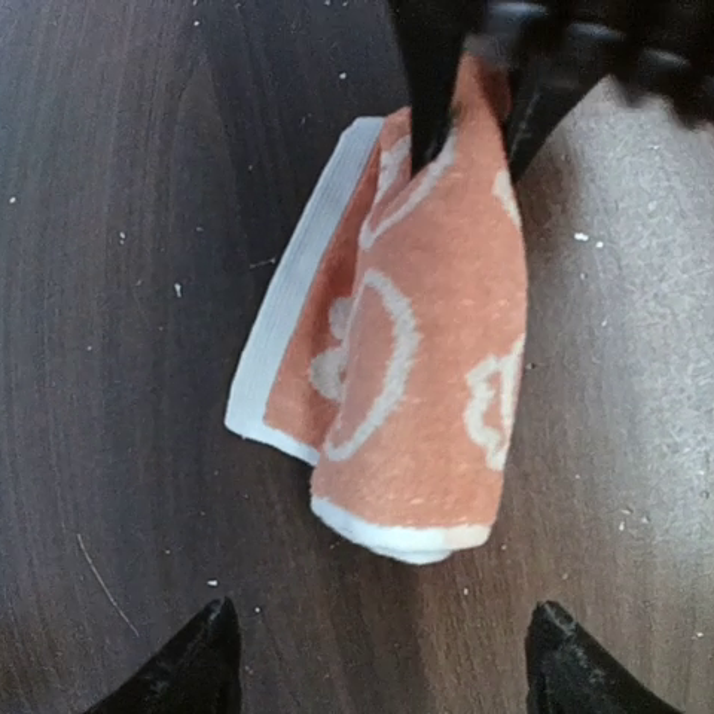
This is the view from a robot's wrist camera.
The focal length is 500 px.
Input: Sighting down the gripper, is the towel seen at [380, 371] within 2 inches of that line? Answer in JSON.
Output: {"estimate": true}
